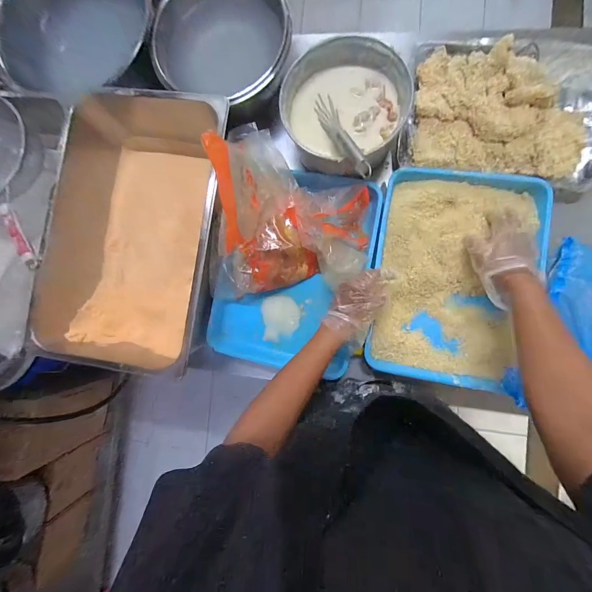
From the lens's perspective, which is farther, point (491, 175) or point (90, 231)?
point (90, 231)

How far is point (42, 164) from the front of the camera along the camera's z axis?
0.632 m

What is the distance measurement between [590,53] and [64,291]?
3.776 feet

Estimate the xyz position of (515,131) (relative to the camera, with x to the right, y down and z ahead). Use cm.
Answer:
(42.1, -31.7, 56.0)

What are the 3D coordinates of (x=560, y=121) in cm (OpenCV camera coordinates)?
(51.2, -33.6, 56.3)

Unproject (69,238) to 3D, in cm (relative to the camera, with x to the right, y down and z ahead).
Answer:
(-47.8, -12.1, 61.6)

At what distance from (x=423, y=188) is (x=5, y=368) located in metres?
1.396

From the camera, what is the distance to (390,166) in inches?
25.44

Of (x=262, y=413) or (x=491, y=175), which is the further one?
(x=491, y=175)

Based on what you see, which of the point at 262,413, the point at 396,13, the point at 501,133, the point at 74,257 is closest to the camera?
the point at 262,413

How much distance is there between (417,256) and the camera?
23.46 inches

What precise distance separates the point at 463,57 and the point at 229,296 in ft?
2.227

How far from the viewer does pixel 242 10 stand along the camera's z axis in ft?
1.974

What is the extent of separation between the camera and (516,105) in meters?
0.559

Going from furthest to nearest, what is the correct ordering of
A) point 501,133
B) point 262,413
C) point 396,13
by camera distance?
point 396,13
point 501,133
point 262,413

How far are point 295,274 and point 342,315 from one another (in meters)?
0.157

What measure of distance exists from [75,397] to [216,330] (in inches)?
42.92

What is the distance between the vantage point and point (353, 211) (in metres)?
0.595

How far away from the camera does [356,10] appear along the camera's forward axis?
4.825 feet

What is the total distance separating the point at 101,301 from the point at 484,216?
843mm

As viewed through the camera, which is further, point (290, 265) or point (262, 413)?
point (290, 265)

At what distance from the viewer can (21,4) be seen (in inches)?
22.14

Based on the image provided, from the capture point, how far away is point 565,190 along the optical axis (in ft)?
1.922
